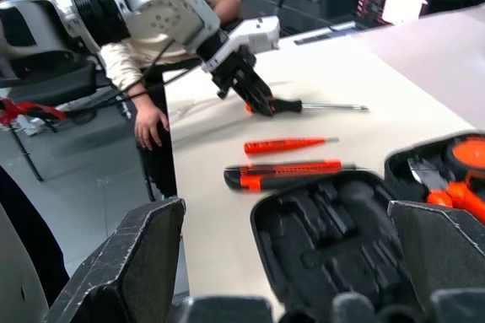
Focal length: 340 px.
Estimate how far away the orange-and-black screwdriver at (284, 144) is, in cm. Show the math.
Actual span: about 12.0 cm
Opposite edges: (244, 149), (339, 139)
Apparent span = sqrt((339 - 244)^2 + (149 - 139)^2) = 96 px
Distance from the camera = focal length * actual span / apparent span = 340 * 12.0 / 96 = 42.5 cm
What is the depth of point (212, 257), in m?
0.316
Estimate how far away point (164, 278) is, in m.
0.080
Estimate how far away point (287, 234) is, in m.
0.312
